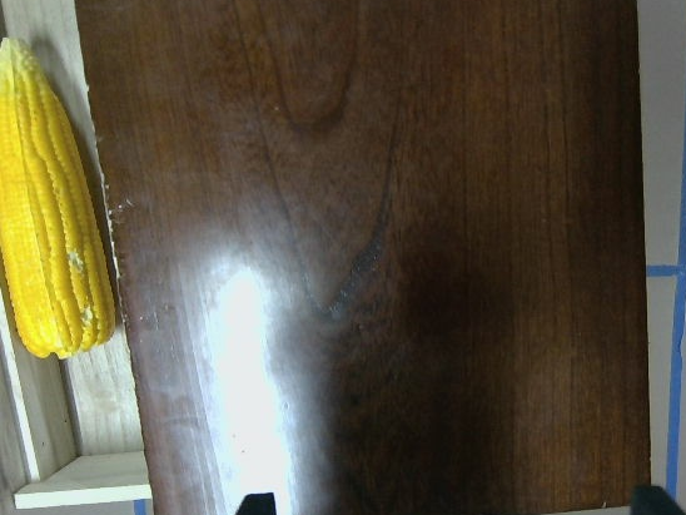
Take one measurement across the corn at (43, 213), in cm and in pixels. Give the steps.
Physical size ≈ 19.3 cm
Edge pixels: (6, 39), (73, 352)
Size in the image = √((73 − 6)² + (352 − 39)²) = 320 px
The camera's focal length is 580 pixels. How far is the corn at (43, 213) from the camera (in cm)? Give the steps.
Distance = focal length × physical size ÷ size in the image = 580 × 19.3 ÷ 320 = 35.0 cm
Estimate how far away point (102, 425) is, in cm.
44.8
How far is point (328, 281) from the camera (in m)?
0.28
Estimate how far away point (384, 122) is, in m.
0.28
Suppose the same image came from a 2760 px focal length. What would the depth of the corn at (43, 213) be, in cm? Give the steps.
Distance = focal length × physical size ÷ size in the image = 2760 × 19.3 ÷ 320 = 166.5 cm
